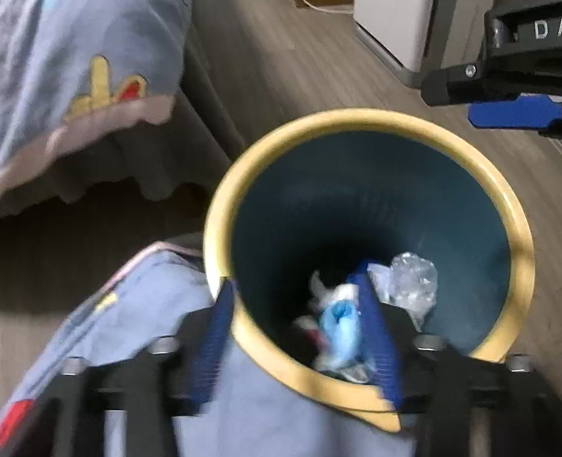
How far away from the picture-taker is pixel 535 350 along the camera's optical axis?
37.8cm

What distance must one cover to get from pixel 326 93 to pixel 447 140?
0.53 meters

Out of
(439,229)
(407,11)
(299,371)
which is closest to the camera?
(299,371)

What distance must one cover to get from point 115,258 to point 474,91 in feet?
1.90

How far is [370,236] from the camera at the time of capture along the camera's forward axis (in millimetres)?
414

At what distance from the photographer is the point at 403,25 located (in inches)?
24.98

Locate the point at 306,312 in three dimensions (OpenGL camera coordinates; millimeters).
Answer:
(33, -110, -410)

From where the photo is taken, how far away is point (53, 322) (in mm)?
464

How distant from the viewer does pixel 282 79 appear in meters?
0.78

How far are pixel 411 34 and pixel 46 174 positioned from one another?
2.621 ft

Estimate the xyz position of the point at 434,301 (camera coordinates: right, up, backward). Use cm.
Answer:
(18.8, -9.4, -35.7)

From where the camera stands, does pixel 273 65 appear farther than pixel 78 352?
Yes

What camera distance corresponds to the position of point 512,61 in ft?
0.21

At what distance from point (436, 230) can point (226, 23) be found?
111.5cm

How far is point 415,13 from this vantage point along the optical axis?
0.57 m

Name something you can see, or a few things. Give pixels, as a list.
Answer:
- blue cartoon-print duvet (38, 42)

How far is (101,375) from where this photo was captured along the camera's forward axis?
7.2 centimetres

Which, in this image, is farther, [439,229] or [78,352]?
[439,229]
